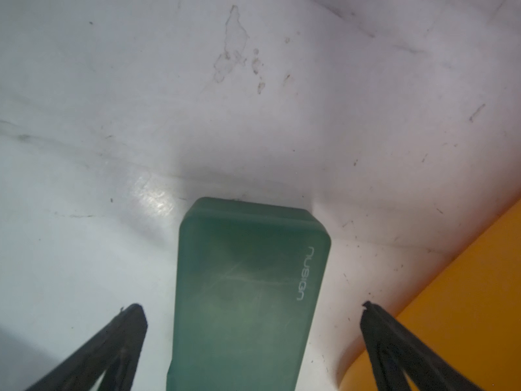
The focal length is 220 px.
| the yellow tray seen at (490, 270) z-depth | 4.4 inches. |
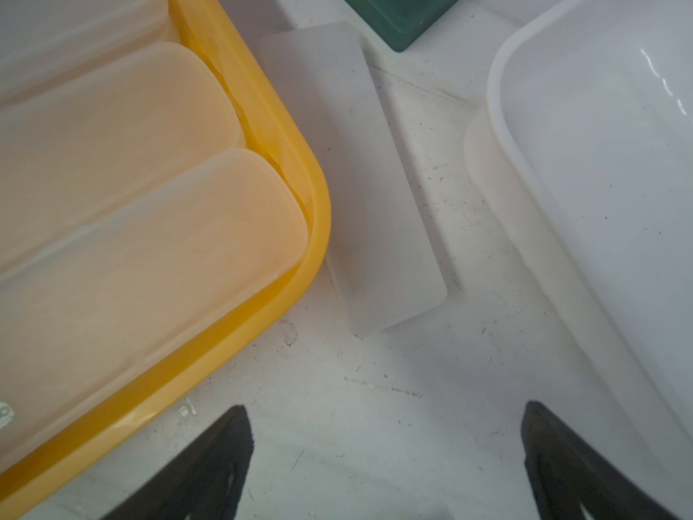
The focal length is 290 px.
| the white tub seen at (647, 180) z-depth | 10.0 inches. |
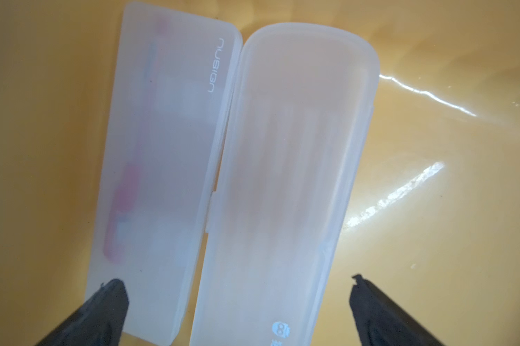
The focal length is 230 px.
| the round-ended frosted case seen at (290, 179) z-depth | 5.3 inches. |
